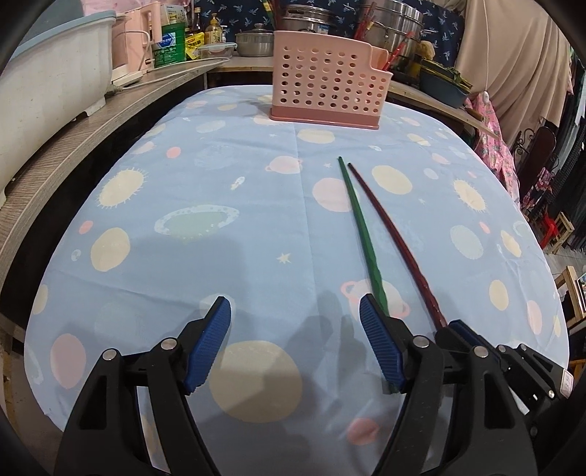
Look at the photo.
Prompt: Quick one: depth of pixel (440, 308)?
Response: Roughly 14.3 centimeters from the viewpoint.

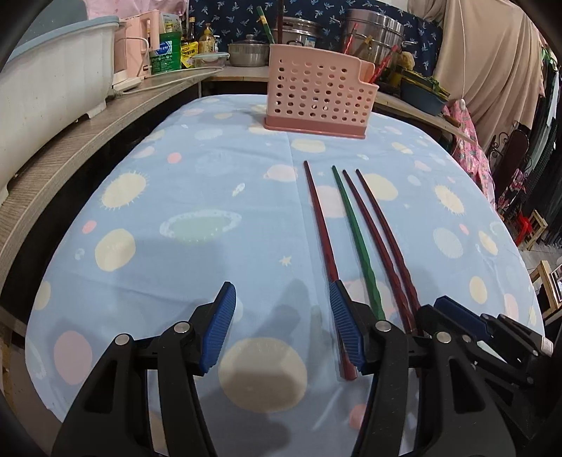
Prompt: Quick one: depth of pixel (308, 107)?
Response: Roughly 30.4 centimeters from the viewpoint.

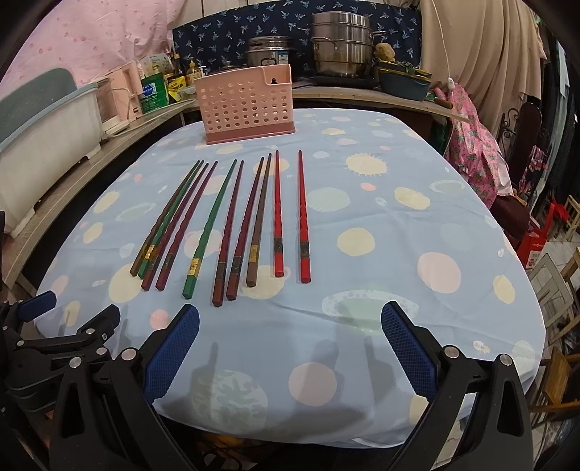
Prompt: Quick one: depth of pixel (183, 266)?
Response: Roughly 19.4 centimeters from the viewpoint.

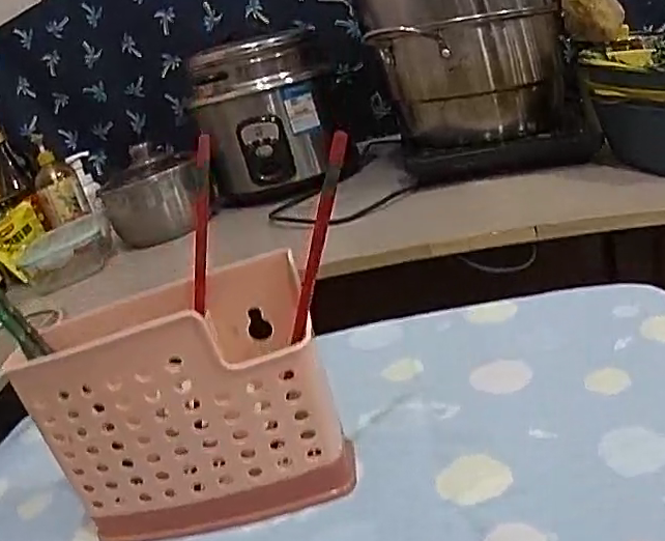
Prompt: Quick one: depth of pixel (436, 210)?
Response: Roughly 77.6 centimeters from the viewpoint.

